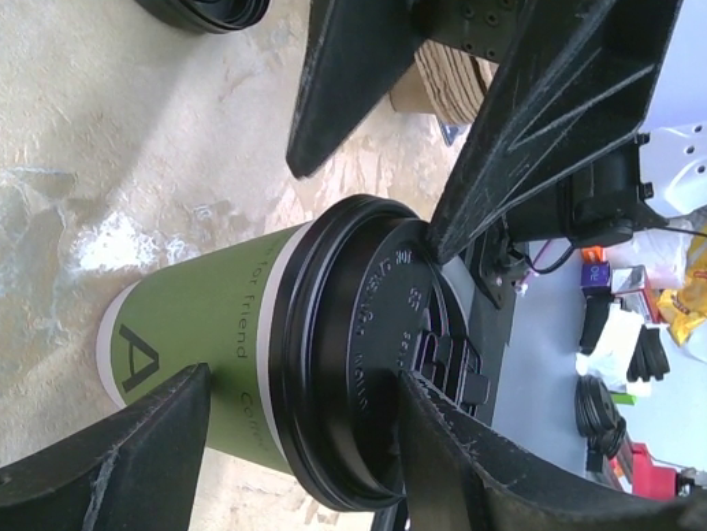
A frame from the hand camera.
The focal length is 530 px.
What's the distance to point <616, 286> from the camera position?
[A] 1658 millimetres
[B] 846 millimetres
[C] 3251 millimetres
B
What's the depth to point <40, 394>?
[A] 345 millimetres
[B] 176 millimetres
B
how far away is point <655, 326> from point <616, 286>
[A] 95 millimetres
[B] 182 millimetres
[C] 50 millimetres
A
